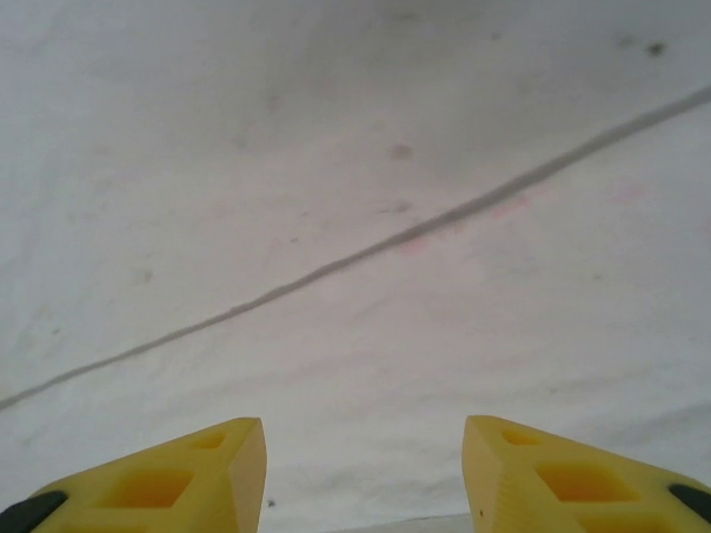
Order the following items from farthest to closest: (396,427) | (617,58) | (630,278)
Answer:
(396,427) > (630,278) > (617,58)

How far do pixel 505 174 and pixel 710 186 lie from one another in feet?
0.186

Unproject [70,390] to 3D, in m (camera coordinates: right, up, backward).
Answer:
(-0.146, -0.063, -0.234)

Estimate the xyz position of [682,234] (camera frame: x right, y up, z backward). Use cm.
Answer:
(9.8, 1.0, -13.8)

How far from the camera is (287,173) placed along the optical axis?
0.160 m

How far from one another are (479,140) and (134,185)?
0.127m

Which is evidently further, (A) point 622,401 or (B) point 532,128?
(A) point 622,401

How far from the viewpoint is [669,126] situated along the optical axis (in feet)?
0.420

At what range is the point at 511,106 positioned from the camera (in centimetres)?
13.5

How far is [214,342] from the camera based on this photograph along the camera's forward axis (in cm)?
19.8

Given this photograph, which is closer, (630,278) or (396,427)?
(630,278)

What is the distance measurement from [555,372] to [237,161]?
0.136 meters

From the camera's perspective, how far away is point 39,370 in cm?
23.3

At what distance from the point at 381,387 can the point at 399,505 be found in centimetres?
6.7

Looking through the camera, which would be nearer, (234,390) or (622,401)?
(622,401)

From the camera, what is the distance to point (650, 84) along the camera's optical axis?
125 mm

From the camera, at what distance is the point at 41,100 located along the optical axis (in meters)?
0.170

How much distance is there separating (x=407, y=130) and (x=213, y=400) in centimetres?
14.9

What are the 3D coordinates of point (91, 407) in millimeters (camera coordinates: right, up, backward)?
(-136, -73, -236)

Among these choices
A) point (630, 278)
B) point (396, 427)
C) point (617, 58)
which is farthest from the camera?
point (396, 427)

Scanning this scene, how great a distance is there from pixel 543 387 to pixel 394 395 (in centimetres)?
5.7

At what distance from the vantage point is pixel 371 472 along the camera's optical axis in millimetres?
208

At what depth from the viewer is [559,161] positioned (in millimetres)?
138
